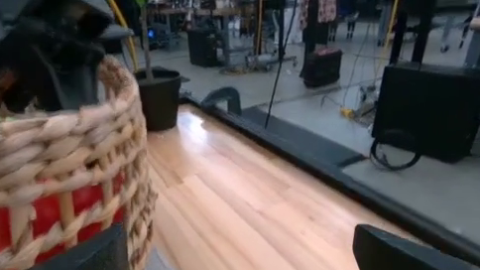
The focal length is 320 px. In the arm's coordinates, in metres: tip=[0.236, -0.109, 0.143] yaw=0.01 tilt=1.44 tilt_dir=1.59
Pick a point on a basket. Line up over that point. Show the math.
Basket: at (12, 163)
Going straight down, the gripper lands: below the picture
Gap right in the picture ≈ -0.086 m
Gap up in the picture ≈ 0.021 m
Picture right, in the arm's axes = (cos(yaw), sin(yaw)) = (cos(0.01), sin(0.01)) = (1.000, 0.010)
Picture up, in the arm's axes = (-sin(yaw), cos(yaw)) = (-0.010, 1.000)
Move = gap right * picture right + gap up * picture up = -0.086 * (1.000, 0.010) + 0.021 * (-0.010, 1.000) = (-0.086, 0.020) m
New position = tip + move = (0.236, -0.109) + (-0.086, 0.020) = (0.150, -0.089) m
Length of the move = sqrt((-0.086)^2 + 0.020^2) = 0.088 m
Already lined up (within 0.02 m)? 0.088 >= 0.02, so no
